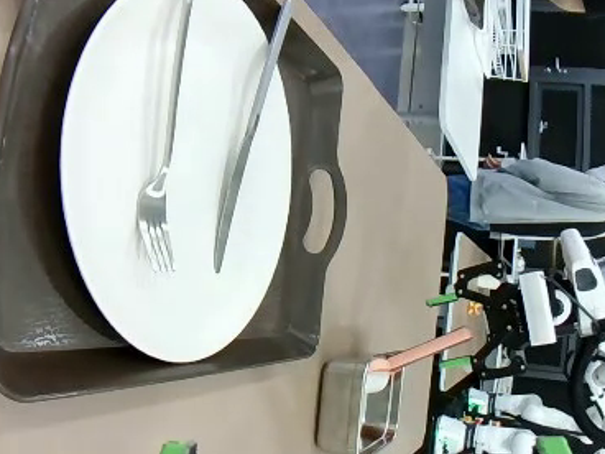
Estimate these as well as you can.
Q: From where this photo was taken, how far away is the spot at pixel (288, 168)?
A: 505 mm
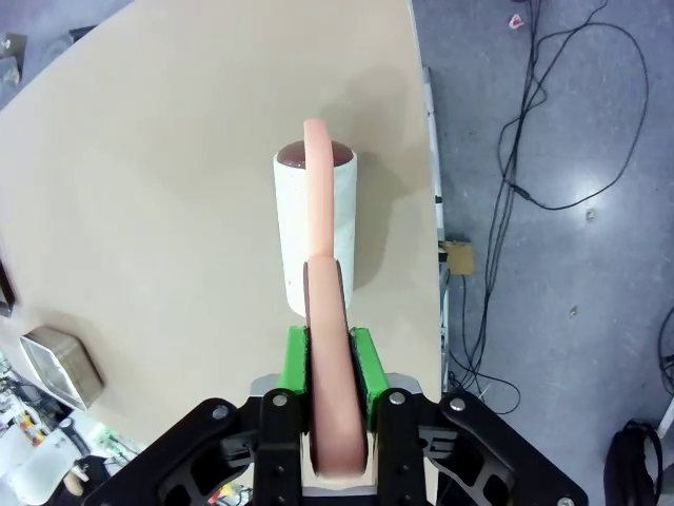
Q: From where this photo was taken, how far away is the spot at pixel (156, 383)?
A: 443 mm
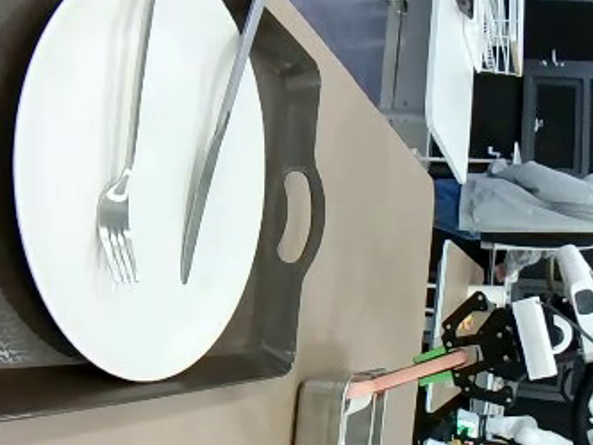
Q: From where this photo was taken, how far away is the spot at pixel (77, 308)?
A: 322 mm
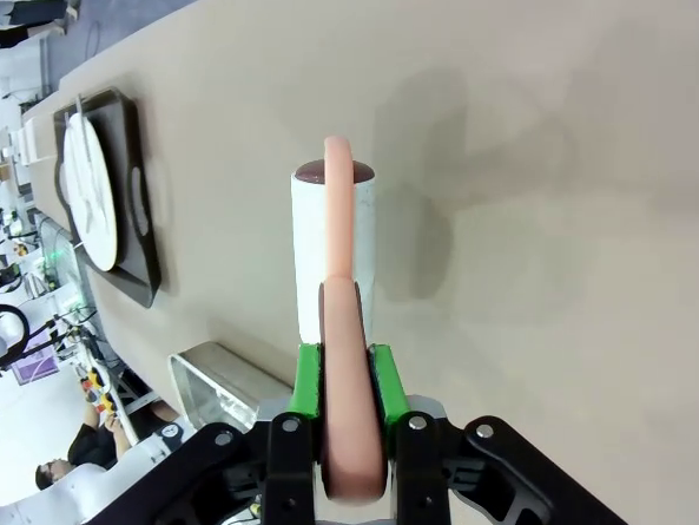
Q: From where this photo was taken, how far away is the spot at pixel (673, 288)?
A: 169 mm
